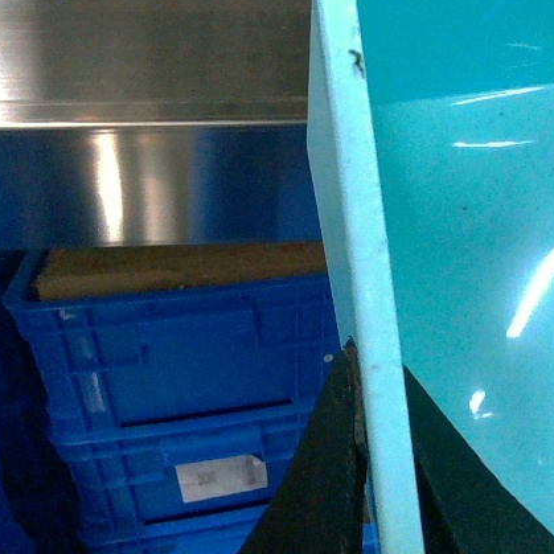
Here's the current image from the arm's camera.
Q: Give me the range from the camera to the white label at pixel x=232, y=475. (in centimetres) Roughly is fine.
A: roughly 55 centimetres
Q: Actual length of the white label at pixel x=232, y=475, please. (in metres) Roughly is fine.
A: roughly 0.09 metres
